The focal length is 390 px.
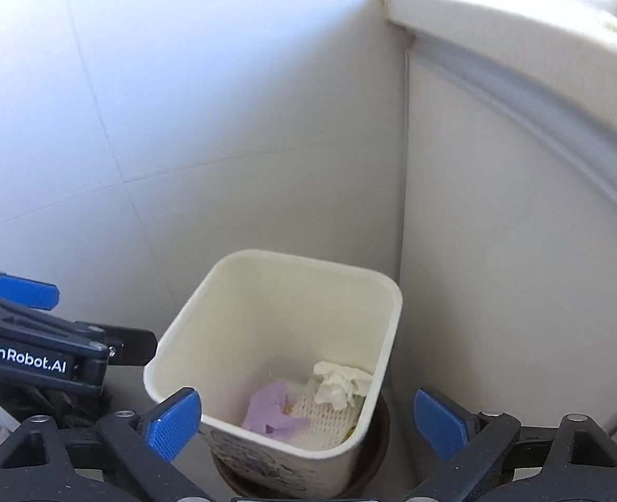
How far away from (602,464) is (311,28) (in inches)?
16.85

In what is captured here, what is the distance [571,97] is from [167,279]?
520 millimetres

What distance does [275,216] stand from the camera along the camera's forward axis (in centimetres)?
50.7

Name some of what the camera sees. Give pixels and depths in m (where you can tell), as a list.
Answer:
- cream trash bin [182, 340]: 0.374 m
- purple glove [271, 408]: 0.484 m
- white foam net [321, 417]
- crumpled white tissue [339, 383]: 0.474 m

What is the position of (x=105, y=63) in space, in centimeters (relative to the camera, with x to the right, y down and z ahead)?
(-22.0, -21.2, 35.5)

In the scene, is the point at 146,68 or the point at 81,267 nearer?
the point at 146,68

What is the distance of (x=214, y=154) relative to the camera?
446 millimetres

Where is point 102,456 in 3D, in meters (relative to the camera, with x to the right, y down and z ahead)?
(-0.047, 0.045, 0.071)

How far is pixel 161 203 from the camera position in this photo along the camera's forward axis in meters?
0.47

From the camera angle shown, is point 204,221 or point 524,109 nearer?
point 524,109

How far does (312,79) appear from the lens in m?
0.41

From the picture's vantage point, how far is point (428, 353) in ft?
1.73

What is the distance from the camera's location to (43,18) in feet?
0.99

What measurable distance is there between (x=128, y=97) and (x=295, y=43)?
190 mm

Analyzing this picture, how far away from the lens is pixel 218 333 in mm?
438

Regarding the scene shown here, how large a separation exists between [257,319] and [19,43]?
46.4 cm

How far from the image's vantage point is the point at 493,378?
0.34 m
